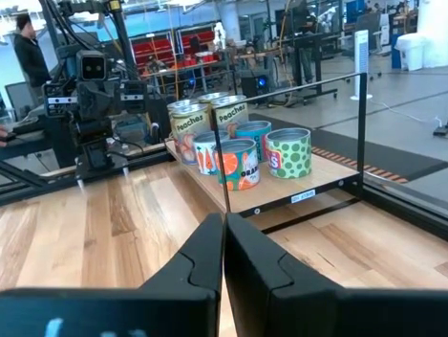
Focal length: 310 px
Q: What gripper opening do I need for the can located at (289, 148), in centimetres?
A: 6.1 cm
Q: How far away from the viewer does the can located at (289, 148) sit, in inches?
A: 17.3 in
